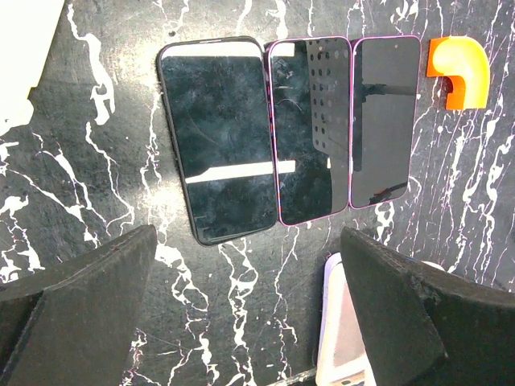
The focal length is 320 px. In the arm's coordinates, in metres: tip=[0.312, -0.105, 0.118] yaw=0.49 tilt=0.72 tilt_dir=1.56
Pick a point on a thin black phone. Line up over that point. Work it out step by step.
Thin black phone: pixel (212, 78)
Going straight down, the gripper lands at: (199, 190)
Error right in the picture ≈ 0.010 m
Error up in the picture ≈ 0.078 m
Picture right, in the arm's axes = (cos(yaw), sin(yaw)) = (cos(0.49), sin(0.49)) = (0.882, 0.471)
Picture up, in the arm's axes = (-sin(yaw), cos(yaw)) = (-0.471, 0.882)
Move = error right × picture right + error up × picture up = 0.010 × (0.882, 0.471) + 0.078 × (-0.471, 0.882) = (-0.028, 0.074) m
Goal = tip + move = (0.312, -0.105) + (-0.028, 0.074) = (0.284, -0.031) m
Distance to move = √((-0.028)² + 0.074²) = 0.079 m
Lined up to begin with (within 0.02 m)? 0.079 ≥ 0.02, so no
